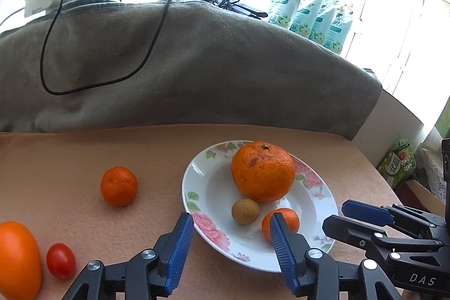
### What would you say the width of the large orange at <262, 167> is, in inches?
2.6 in

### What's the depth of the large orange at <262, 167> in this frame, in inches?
7.4 in

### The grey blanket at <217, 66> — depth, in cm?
22.3 cm

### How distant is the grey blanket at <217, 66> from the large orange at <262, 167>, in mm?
143 mm

